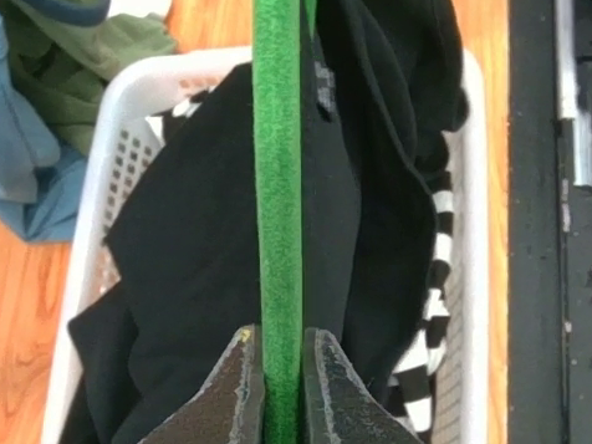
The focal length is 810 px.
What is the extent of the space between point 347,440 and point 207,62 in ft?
1.642

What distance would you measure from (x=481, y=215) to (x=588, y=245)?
123 mm

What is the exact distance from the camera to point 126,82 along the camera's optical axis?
580 millimetres

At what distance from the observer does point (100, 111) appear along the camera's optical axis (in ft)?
1.884

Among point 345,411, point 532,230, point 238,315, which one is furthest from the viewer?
point 532,230

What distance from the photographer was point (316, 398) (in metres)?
0.112

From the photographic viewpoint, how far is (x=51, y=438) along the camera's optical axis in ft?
1.622

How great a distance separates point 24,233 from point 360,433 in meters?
0.576

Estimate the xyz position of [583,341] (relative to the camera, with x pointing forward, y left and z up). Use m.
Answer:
(0.545, -0.195, -0.081)

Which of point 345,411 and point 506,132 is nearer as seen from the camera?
point 345,411

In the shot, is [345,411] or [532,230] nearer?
[345,411]

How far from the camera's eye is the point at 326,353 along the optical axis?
13.1 centimetres

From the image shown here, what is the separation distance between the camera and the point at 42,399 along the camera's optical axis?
62.1 centimetres

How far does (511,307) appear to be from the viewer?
57.2 centimetres

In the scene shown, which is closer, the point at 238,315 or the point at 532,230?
the point at 238,315

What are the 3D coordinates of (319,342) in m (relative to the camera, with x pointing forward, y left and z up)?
(0.135, -0.004, -0.020)

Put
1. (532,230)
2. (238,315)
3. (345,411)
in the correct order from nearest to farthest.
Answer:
(345,411), (238,315), (532,230)

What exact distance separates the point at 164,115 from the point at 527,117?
27.5 cm

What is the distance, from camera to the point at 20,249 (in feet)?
2.220

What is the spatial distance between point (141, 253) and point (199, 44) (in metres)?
0.312

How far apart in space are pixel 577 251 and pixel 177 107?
30.5cm

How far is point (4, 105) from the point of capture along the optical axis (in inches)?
18.52

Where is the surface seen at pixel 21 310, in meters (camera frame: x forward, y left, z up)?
(0.655, 0.224, -0.072)
